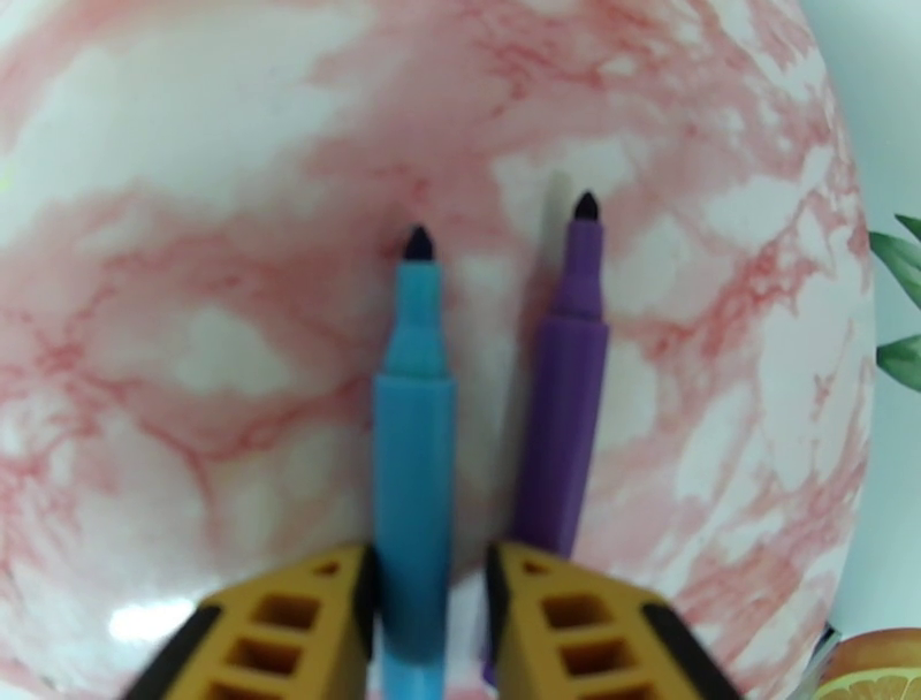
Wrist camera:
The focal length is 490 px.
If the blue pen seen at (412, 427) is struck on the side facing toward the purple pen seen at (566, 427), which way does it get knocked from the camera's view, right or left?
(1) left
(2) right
1
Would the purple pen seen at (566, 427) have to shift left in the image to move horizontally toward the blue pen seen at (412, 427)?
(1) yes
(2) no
1
